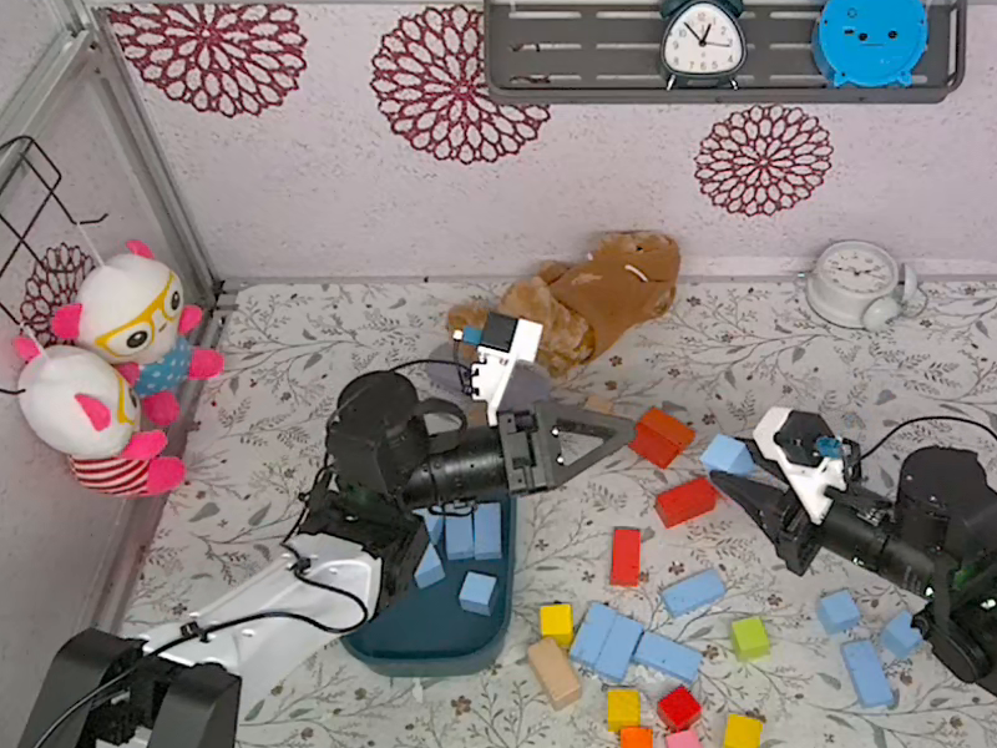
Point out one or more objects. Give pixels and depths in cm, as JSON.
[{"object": "tan wooden block", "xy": [551, 663], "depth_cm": 88.9}, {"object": "green cube block", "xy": [752, 640], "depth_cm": 90.2}, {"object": "white plush with glasses", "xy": [131, 309], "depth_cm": 94.8}, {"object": "dark green alarm clock", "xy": [704, 51], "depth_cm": 91.8}, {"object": "white alarm clock", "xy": [856, 282], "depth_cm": 119.6}, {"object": "red cube", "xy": [679, 708], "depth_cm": 86.7}]
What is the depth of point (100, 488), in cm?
94.1
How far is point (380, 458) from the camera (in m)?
0.636
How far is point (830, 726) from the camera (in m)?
0.872
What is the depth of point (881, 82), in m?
0.925
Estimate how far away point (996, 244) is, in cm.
124.9
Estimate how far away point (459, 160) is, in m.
1.138
